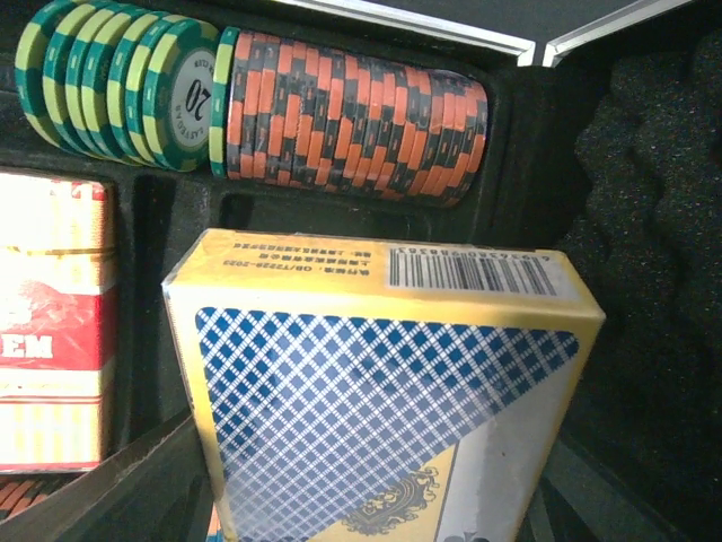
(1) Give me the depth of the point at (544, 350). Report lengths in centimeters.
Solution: 6.5 centimeters
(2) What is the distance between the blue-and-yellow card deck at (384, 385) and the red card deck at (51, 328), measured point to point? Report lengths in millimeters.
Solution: 108 millimeters
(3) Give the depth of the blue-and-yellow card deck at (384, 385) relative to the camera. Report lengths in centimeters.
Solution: 7.0 centimeters
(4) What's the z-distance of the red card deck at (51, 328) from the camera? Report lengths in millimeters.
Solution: 126 millimeters
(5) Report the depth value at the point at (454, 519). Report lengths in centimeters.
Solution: 8.6 centimeters
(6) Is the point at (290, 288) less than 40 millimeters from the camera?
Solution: No
